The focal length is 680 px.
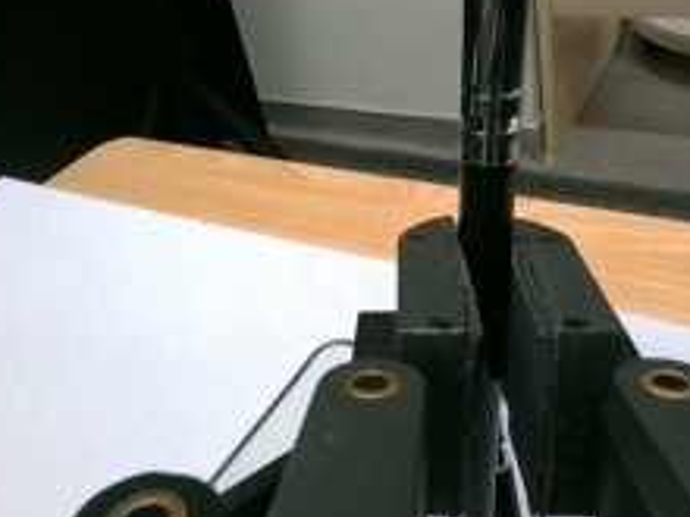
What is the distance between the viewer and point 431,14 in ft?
4.53

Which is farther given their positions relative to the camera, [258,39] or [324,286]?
[258,39]

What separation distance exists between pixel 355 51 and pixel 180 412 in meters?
1.35

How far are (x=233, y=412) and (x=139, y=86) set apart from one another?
1360 millimetres

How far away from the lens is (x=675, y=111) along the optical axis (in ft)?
4.97

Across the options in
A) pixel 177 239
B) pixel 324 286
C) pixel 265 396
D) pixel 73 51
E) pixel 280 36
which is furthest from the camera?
pixel 280 36

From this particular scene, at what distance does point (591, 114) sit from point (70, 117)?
3.793ft

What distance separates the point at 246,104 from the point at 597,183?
2.667 ft

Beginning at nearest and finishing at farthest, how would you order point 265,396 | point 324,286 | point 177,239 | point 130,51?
point 265,396 < point 324,286 < point 177,239 < point 130,51

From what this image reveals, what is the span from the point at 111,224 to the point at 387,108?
4.049 feet

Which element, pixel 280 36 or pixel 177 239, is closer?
pixel 177 239

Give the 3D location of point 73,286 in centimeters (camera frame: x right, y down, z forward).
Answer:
(-14.9, 1.5, 39.8)

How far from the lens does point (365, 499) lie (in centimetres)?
5.5

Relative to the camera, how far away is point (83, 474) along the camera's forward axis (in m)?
0.29

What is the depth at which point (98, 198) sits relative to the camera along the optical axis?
470 millimetres

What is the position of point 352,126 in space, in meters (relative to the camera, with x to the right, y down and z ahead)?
(0.024, -0.329, 1.696)

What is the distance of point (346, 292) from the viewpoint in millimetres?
342

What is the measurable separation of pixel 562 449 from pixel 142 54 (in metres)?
1.53

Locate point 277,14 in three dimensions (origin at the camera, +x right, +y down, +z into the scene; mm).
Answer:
(-152, -568, 1585)

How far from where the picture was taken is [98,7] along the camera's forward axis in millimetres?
1401

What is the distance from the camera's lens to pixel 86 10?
1.38 m

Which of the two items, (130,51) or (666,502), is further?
(130,51)

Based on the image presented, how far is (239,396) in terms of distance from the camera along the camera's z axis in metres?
0.30
